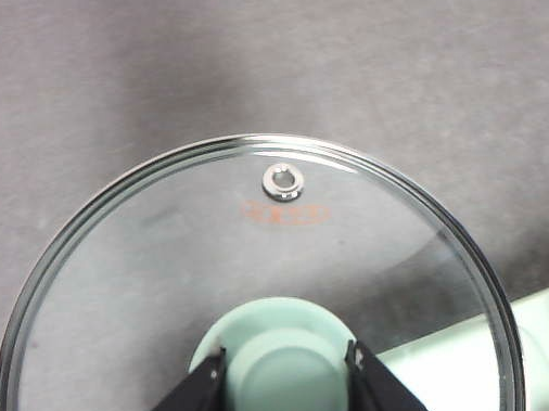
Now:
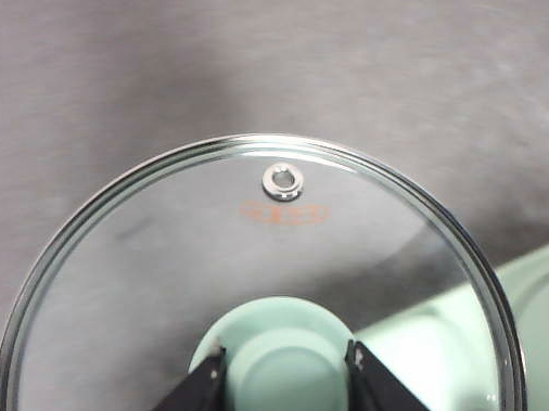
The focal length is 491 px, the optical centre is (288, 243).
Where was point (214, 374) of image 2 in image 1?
on the gripper
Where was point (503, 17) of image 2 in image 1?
out of view
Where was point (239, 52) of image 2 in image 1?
[306, 55]
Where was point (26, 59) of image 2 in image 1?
[100, 53]
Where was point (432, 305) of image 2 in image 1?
hidden
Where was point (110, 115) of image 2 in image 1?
[179, 111]
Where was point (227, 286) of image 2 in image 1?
[290, 285]
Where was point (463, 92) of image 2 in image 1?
[528, 103]
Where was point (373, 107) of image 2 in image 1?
[437, 115]
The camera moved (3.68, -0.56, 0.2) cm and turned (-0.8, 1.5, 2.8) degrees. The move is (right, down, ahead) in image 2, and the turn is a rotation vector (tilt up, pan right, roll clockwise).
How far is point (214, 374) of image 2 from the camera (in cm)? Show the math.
In image 1: it moves with the camera, so can't triangulate
Depth ≈ 10.4 cm
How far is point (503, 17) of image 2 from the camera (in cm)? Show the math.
In image 1: out of view, so can't triangulate
Depth ≈ 44.3 cm
